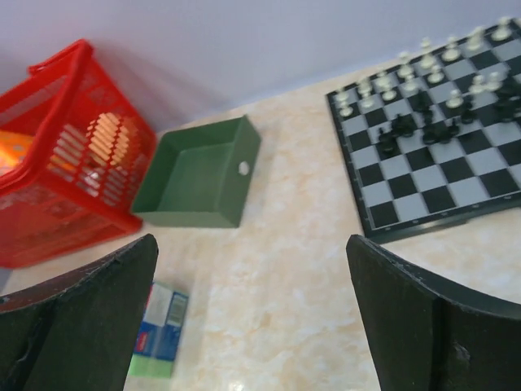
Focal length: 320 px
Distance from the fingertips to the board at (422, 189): 12.3 in.
